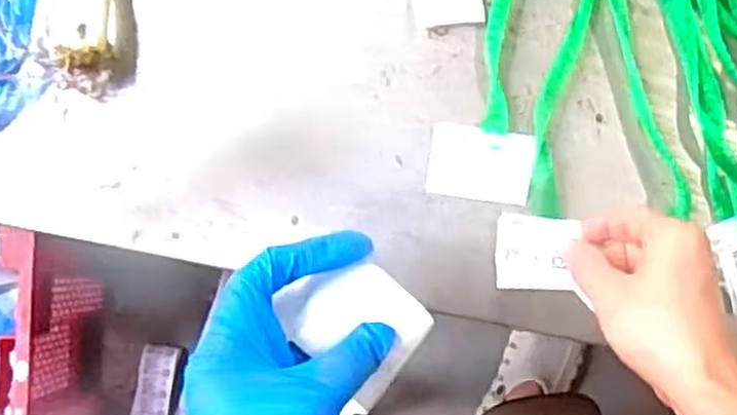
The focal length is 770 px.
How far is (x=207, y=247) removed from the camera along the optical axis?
1.497 ft

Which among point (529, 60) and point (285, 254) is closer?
point (285, 254)

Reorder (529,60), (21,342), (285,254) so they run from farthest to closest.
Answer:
(21,342) → (529,60) → (285,254)

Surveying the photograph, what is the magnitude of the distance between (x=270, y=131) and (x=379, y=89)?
0.224 ft

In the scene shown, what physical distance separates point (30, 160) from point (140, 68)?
0.08 m

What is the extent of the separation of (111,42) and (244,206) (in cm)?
12.1

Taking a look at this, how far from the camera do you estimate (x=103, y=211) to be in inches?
18.17

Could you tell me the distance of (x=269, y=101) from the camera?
463mm

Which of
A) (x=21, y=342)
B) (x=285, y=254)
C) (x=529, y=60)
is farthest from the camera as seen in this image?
(x=21, y=342)

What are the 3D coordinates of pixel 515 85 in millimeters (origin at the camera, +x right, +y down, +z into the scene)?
(88, -72, 451)

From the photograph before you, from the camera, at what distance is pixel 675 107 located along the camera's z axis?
44.6 centimetres

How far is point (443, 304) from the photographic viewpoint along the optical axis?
446 mm

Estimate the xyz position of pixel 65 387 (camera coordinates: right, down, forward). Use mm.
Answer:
(-452, 272, 1221)

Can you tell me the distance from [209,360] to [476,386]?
0.96 meters

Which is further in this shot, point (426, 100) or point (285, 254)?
point (426, 100)

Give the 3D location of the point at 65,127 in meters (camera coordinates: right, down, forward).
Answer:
(-0.171, -0.045, 0.466)

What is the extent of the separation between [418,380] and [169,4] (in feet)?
2.87

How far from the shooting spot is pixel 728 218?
434 millimetres

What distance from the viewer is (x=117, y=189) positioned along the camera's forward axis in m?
0.46

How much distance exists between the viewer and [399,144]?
0.45m

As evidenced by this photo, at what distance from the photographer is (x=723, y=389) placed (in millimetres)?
325

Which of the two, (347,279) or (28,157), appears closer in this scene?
(347,279)

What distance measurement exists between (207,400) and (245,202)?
0.540 ft
